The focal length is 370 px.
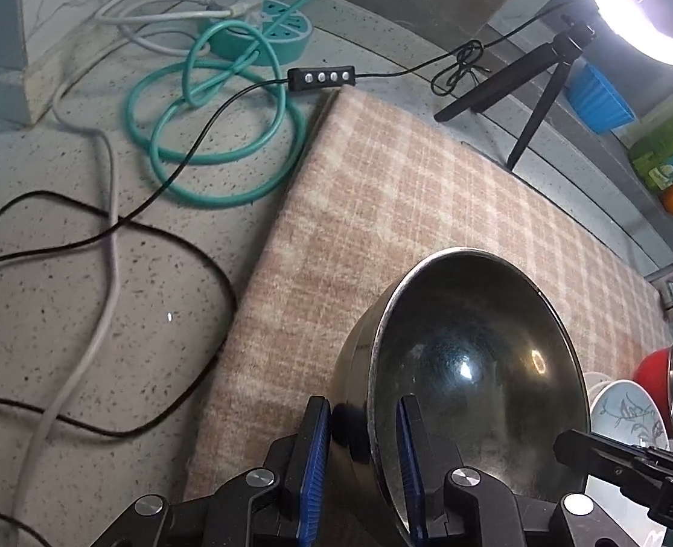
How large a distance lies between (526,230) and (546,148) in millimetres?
236

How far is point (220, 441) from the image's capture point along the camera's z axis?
14.7cm

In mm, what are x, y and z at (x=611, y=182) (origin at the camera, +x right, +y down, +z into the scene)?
(431, -159, 459)

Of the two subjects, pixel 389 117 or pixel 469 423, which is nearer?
pixel 469 423

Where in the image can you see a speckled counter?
(40,332)

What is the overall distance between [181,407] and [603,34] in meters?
0.690

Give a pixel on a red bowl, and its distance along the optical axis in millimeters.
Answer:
(653, 375), 255 millimeters

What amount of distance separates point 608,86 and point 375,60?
380 mm

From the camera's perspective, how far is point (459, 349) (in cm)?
16.9

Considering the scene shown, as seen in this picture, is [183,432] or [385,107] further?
[385,107]

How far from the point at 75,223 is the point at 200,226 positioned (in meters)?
0.085

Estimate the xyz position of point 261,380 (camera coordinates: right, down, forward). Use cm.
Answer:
(-3.6, 5.0, 16.8)

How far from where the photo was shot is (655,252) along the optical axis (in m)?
0.529

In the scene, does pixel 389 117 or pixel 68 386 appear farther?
pixel 389 117

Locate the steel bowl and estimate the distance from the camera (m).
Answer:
(470, 369), 0.169 m

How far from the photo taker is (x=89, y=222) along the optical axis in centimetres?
19.4

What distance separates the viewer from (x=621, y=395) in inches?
8.47

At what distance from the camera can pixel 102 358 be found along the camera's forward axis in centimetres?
16.8

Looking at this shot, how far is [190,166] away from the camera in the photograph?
23.9 centimetres

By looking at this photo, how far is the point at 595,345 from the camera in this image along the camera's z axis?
0.285 metres
